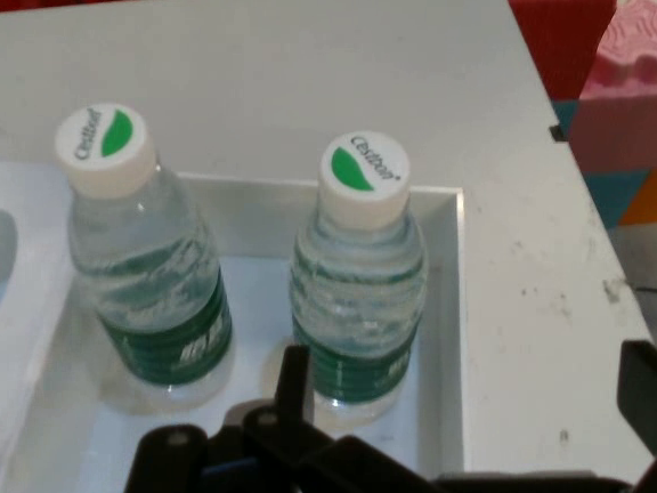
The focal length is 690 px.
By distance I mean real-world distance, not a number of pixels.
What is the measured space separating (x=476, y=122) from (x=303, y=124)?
12.7 centimetres

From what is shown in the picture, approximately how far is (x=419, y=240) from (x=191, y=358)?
132 mm

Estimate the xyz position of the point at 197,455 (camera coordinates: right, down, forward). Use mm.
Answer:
(-22, 35, 117)

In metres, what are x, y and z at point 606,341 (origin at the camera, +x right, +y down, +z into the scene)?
(0.164, 0.056, 0.408)

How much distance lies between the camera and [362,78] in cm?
53.6

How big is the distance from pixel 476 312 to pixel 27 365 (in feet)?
0.818

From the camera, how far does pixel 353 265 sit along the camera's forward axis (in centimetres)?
26.3

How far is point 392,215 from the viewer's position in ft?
0.789

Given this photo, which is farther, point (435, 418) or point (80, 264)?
point (435, 418)

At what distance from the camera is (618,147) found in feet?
3.184

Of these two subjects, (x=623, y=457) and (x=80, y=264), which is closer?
(x=80, y=264)

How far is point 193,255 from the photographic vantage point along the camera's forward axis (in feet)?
0.946

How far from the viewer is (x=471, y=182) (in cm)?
47.7

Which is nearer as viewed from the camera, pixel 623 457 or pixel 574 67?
pixel 623 457

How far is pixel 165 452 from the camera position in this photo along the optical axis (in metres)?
0.117

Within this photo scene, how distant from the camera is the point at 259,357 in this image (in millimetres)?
404

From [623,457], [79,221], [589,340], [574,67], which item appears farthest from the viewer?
[574,67]

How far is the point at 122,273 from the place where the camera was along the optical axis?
0.904 feet

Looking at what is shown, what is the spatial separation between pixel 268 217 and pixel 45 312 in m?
0.133

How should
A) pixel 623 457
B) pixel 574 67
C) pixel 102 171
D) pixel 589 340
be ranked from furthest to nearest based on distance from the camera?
1. pixel 574 67
2. pixel 589 340
3. pixel 623 457
4. pixel 102 171

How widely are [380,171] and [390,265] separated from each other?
0.148 ft

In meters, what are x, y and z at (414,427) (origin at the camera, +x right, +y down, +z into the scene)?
(0.047, 0.099, 0.379)

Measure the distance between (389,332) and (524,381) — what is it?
139mm
